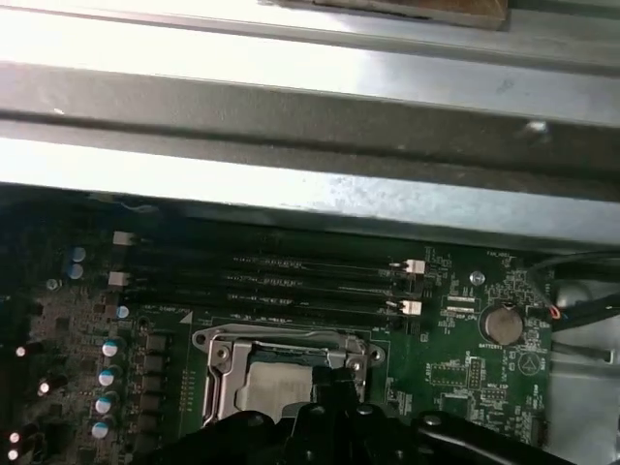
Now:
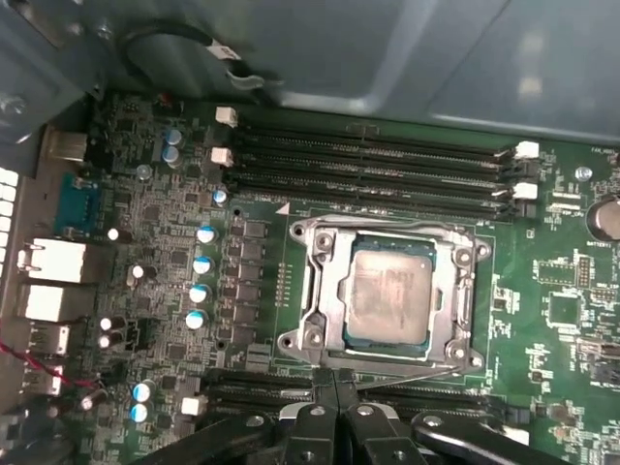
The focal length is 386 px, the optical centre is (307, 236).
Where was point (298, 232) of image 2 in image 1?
[201, 341]
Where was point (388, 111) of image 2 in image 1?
[285, 225]
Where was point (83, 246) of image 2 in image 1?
out of view
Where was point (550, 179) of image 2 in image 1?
[445, 284]
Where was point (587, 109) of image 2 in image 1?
[465, 235]
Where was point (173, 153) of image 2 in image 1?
[78, 271]
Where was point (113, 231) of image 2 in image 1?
[21, 348]
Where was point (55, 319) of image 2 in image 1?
out of view
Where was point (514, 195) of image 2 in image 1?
[402, 309]
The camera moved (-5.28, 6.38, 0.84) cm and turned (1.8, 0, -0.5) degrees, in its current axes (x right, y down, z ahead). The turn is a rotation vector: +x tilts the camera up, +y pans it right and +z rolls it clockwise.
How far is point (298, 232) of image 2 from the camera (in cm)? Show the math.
Same point in image 1: (201, 341)
Lens distortion: small
With the camera's turn undone = (201, 341) rotated by (-1.8, 0, 0.5) degrees = (199, 353)
Parallax in y = 353 − 232 = 121 px
Pixels from centre = 353 − 236 = 117 px
Depth = (focal length × move down − pixels from centre × move ahead) / parallax = (386 × 6.38 − 117 × 0.84) / 121 = (2462.68 − 98.28) / 121 = 2364.4 / 121 = 19.5 cm
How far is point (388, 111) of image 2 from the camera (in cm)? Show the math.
Same point in image 1: (285, 225)
Lens distortion: small
With the camera's turn undone = (285, 225) rotated by (-1.8, 0, 0.5) degrees = (285, 237)
Parallax in y = 237 − 111 = 126 px
Pixels from centre = 237 − 236 = 1 px
Depth = (focal length × move down − pixels from centre × move ahead) / parallax = (386 × 6.38 − 1 × 0.84) / 126 = (2462.68 − 0.84) / 126 = 2461.84 / 126 = 19.5 cm
